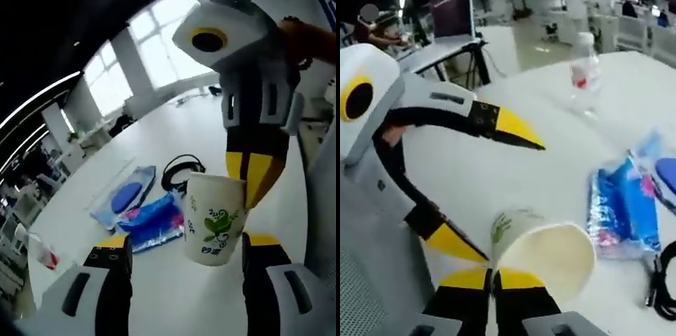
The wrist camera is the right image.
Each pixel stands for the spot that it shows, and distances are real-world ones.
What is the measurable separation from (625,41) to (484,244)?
3136 mm

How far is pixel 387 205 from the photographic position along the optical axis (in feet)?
0.387

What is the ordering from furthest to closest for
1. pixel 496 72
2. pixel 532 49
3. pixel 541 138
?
pixel 532 49 → pixel 496 72 → pixel 541 138

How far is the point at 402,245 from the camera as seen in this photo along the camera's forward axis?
0.809ft

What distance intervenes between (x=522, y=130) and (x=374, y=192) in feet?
0.396

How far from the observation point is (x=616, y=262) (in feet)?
0.633

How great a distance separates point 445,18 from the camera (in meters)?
0.521

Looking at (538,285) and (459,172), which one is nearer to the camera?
(538,285)

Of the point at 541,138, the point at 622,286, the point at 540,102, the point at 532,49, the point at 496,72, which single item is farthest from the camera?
the point at 532,49

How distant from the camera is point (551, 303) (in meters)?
0.065

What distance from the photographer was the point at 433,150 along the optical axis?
0.389 m

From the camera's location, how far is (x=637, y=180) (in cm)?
24.6

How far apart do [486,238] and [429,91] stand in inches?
7.55

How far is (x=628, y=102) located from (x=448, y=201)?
0.478m

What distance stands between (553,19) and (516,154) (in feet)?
14.336

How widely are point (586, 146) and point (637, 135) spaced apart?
12.6 centimetres

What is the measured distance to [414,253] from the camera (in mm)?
249

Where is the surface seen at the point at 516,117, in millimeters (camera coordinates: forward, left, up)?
(148, -7, 39)

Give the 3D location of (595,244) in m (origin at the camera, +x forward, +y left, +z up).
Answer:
(0.214, -0.113, -0.093)

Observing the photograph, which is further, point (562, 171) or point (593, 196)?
point (562, 171)

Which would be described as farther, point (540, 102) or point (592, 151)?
point (540, 102)

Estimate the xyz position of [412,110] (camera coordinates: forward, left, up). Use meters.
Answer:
(0.130, 0.071, 0.045)

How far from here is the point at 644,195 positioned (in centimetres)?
23.5
